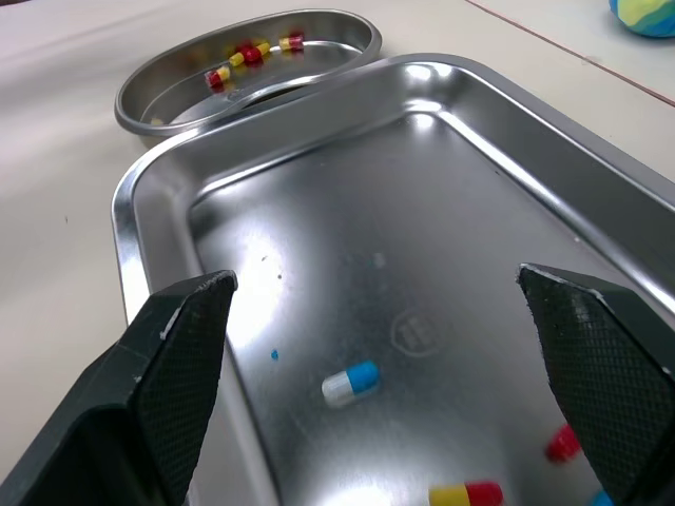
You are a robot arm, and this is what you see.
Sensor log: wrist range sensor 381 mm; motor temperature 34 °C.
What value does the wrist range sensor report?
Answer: 381 mm
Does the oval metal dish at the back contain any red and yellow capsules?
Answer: Yes, it does.
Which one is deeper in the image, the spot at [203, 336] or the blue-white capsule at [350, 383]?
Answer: the blue-white capsule at [350, 383]
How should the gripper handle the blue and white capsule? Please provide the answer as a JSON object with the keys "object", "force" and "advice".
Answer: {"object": "blue and white capsule", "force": "light", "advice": "Align the fingers across its sides and close slowly to avoid crushing it or making it roll."}
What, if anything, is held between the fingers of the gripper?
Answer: Nothing is held.
